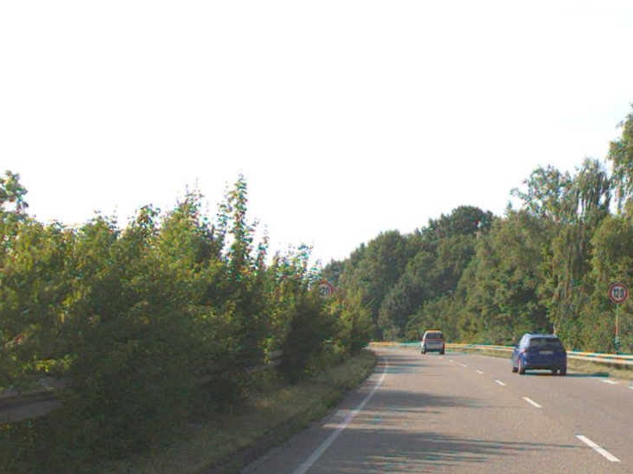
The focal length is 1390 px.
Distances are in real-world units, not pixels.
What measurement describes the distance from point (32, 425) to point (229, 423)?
7.65m

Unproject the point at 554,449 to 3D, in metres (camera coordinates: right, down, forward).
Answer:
(3.14, 2.68, 18.11)

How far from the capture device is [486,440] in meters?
19.5

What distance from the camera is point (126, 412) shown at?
42.2ft

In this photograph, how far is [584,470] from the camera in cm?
1530

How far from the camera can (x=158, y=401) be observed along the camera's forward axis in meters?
13.8

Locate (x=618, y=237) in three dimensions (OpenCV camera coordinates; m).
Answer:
(13.41, -0.02, 60.94)

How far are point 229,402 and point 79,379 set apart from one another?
27.6ft

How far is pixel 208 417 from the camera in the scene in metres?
19.7

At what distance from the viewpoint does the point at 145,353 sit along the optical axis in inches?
510

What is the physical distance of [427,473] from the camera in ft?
49.7

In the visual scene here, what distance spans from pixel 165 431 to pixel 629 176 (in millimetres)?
52520

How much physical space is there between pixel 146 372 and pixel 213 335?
2.81 m

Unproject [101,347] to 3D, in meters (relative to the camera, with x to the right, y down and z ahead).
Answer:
(-1.85, 0.92, 12.38)

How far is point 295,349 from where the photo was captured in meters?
31.0

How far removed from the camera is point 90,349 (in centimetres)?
1232
